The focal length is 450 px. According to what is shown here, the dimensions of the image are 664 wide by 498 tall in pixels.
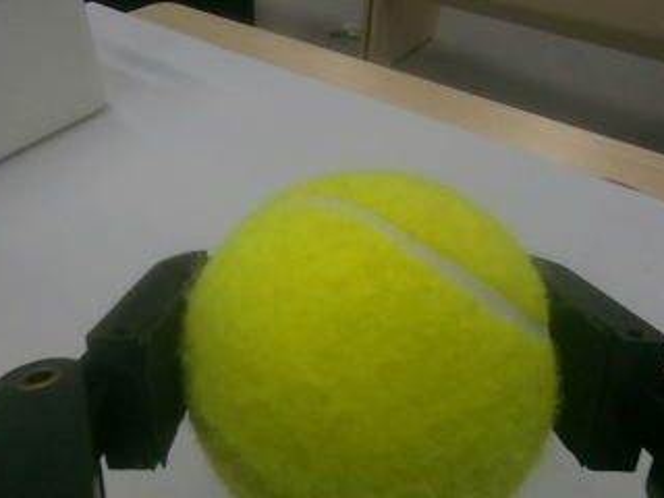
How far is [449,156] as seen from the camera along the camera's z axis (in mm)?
316

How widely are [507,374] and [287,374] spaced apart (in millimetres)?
32

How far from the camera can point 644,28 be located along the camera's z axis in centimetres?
127.3

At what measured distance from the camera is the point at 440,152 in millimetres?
319

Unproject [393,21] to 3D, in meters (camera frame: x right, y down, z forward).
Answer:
(0.234, -0.874, 1.738)

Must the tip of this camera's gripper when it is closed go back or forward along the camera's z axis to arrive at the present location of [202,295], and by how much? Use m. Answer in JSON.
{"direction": "back", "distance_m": 0.037}

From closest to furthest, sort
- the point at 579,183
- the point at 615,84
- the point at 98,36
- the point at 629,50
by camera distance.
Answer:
the point at 579,183 → the point at 98,36 → the point at 629,50 → the point at 615,84

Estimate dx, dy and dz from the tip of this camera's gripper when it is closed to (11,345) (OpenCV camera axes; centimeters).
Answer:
(-15.2, 3.8, 8.9)

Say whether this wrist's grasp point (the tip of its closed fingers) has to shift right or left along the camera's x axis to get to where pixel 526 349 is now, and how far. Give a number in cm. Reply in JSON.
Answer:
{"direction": "right", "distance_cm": 2.5}

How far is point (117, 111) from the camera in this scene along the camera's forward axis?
1.101 feet

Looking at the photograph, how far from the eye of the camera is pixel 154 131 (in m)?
0.320

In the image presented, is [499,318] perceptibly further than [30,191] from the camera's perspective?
No

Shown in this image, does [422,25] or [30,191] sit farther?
[422,25]

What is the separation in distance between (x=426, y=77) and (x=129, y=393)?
195.7 centimetres

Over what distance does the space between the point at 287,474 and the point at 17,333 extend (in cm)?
20.0

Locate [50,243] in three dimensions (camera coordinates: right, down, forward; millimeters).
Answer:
(-156, -3, 243)

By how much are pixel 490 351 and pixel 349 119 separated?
11.74 inches

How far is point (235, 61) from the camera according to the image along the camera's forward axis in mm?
400

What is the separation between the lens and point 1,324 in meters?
0.208

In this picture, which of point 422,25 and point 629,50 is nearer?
point 629,50

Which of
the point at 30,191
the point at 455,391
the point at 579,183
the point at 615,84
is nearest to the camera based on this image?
the point at 455,391

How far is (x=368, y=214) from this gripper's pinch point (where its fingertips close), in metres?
0.042

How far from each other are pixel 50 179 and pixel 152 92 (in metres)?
0.119

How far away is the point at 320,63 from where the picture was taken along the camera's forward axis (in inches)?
17.87

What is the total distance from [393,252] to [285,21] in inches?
94.05

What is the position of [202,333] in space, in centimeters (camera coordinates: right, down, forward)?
(-2.1, 1.4, 7.3)

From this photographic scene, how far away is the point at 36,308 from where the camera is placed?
8.45 inches
